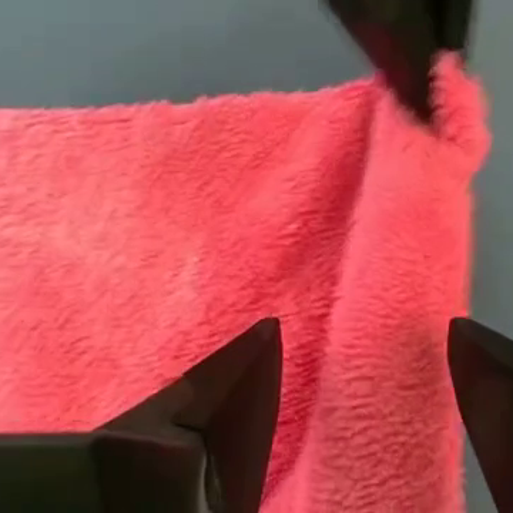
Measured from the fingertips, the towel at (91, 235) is 5 in away.
